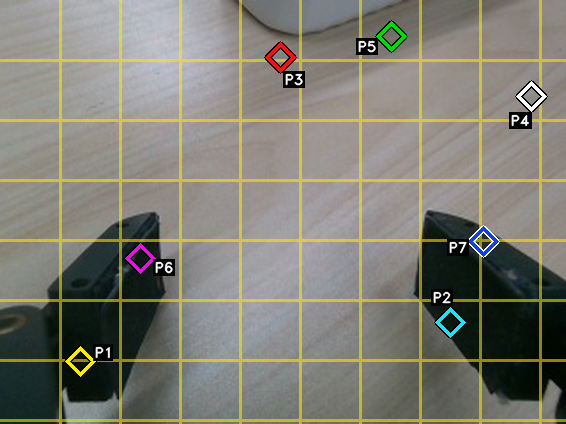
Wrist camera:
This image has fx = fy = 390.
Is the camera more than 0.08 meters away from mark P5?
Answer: Yes
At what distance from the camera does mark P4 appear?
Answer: 0.168 meters
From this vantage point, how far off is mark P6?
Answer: 0.078 meters
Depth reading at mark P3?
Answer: 0.162 meters
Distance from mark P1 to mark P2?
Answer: 0.075 meters
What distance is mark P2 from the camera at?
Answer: 0.086 meters
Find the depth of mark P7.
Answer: 0.081 meters
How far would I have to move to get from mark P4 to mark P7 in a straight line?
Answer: 0.120 meters
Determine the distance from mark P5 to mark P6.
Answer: 0.156 meters
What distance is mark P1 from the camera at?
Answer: 0.063 meters
